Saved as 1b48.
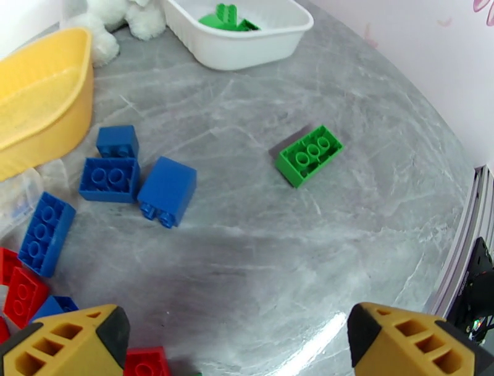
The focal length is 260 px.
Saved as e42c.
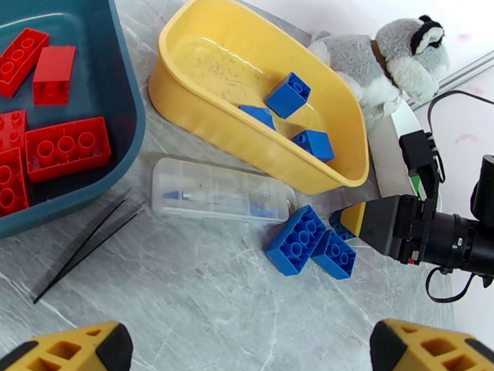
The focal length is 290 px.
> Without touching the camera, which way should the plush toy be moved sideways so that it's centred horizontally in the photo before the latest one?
Right.
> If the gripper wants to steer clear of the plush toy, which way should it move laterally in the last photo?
Left.
